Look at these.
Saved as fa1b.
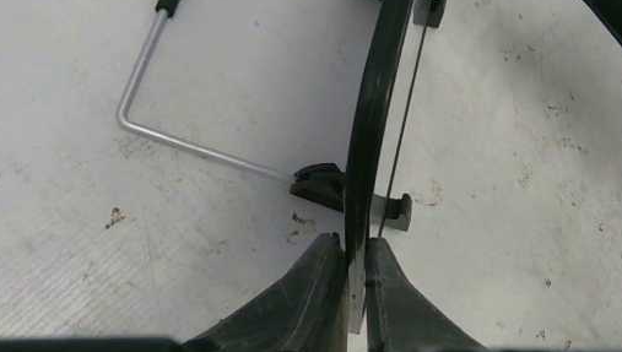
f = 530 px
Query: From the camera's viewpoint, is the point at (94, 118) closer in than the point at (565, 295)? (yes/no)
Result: Yes
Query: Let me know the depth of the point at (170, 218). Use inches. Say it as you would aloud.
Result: Eleven inches
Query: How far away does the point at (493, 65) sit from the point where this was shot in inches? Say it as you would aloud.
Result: Sixteen inches
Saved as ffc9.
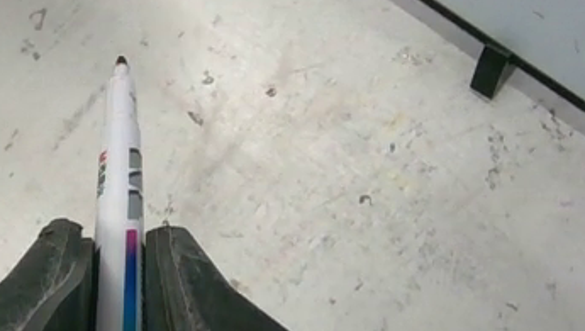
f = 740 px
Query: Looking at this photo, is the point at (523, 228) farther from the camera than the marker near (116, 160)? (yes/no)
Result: Yes
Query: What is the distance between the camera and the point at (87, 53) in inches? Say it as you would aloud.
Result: Seventeen inches
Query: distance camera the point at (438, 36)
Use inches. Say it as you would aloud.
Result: Seventeen inches
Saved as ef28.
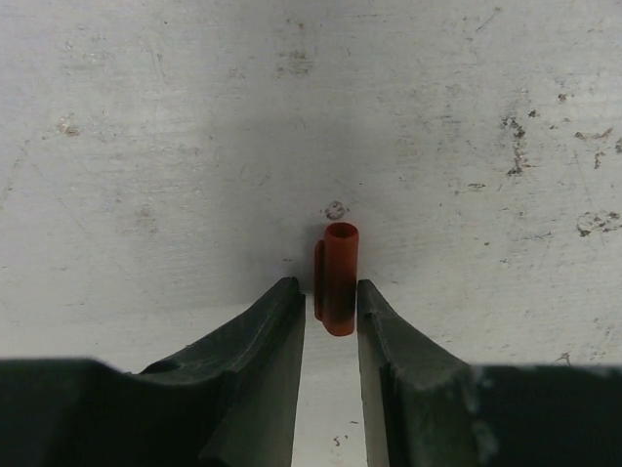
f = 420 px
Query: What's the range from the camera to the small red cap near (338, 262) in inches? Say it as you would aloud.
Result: Five inches
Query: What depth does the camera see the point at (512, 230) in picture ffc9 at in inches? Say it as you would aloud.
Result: Sixteen inches
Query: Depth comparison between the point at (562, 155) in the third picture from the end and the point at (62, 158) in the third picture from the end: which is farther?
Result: The point at (562, 155) in the third picture from the end
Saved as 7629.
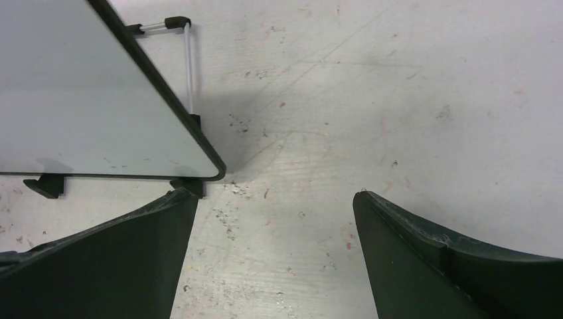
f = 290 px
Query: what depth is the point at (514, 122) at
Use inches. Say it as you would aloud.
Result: Eight inches
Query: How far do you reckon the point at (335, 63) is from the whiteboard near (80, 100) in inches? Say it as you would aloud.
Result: Eight inches
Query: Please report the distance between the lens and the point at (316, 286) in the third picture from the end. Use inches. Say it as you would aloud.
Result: Sixteen inches
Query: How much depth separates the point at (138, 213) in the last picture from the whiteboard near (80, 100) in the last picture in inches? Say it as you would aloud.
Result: Three inches
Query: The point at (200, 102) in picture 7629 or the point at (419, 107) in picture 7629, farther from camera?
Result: The point at (200, 102) in picture 7629
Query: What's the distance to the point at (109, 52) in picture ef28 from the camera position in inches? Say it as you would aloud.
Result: Four inches
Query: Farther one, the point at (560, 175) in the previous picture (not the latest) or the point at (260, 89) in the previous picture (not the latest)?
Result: The point at (560, 175) in the previous picture (not the latest)
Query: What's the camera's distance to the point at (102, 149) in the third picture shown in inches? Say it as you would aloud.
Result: Five inches
